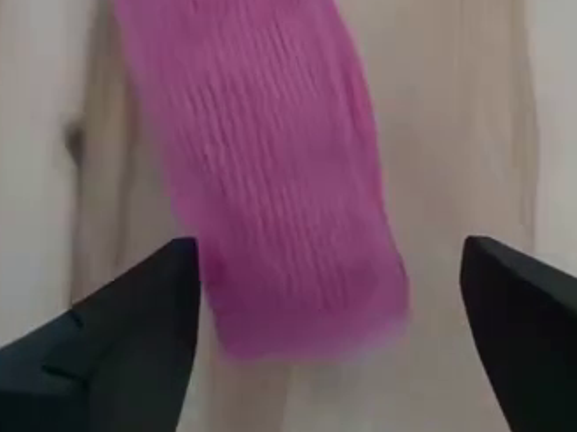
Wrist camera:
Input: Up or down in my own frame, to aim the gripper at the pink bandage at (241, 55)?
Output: Move up.
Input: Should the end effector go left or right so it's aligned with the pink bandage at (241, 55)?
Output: I'd say left.
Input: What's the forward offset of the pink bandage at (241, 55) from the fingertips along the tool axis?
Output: 1.1 centimeters along the approach axis.
